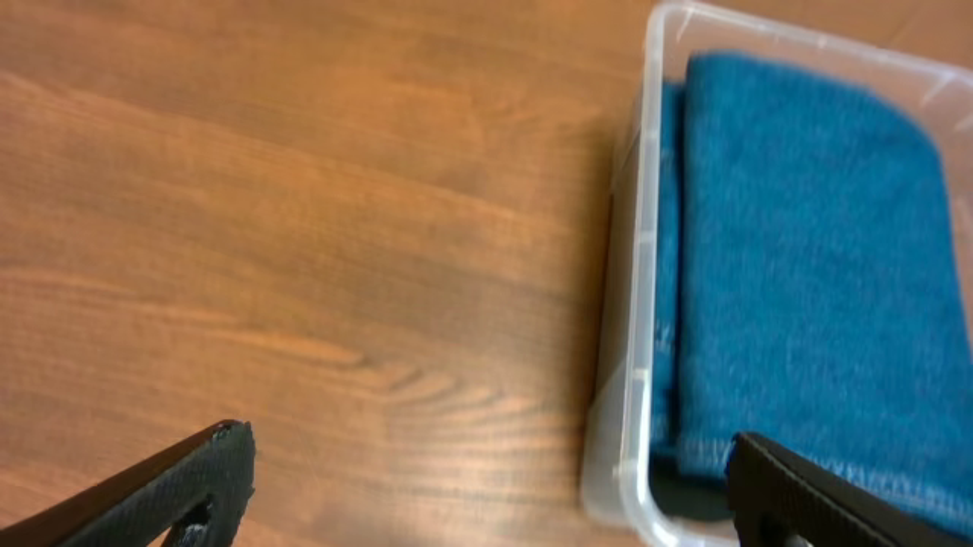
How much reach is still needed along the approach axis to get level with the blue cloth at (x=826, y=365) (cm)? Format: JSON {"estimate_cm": 15.6}
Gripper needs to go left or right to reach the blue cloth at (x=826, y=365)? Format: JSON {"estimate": "right"}
